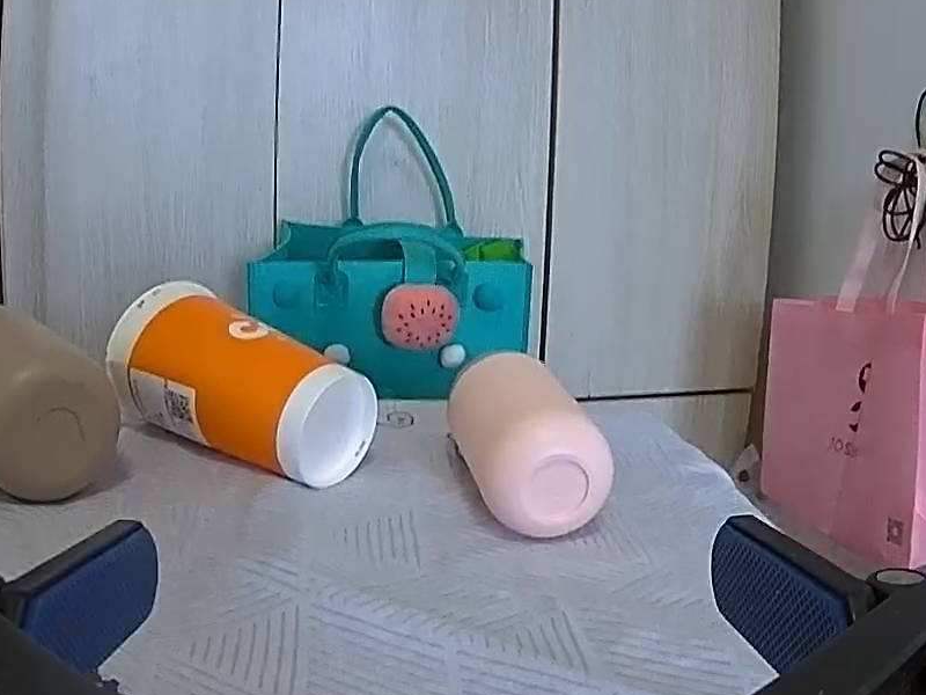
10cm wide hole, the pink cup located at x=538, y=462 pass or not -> Yes.
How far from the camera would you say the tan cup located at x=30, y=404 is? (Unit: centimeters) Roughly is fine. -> Approximately 34cm.
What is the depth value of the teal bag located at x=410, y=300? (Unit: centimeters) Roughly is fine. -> Approximately 84cm.
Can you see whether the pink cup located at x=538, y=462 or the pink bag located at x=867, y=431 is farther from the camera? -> The pink bag.
